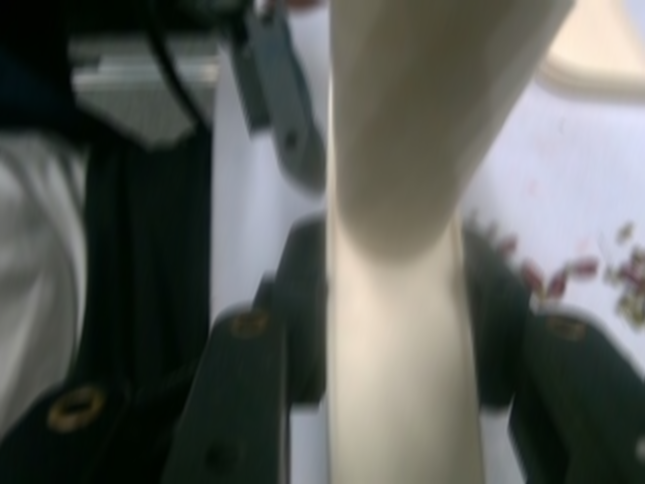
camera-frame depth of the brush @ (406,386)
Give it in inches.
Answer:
It's 3.1in away.
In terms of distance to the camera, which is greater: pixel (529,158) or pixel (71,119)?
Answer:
It's pixel (71,119).
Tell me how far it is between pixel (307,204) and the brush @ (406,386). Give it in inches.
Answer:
Roughly 6.6in in a straight line.
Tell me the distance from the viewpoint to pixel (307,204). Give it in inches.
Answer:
It's about 9.4in away.
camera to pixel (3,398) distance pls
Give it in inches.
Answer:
It's 7.6in away.
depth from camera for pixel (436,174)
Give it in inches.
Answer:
Roughly 2.9in from the viewpoint.
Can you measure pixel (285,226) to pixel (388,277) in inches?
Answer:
I get 5.7in.
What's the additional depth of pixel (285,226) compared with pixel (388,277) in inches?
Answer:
Something like 5.5in.
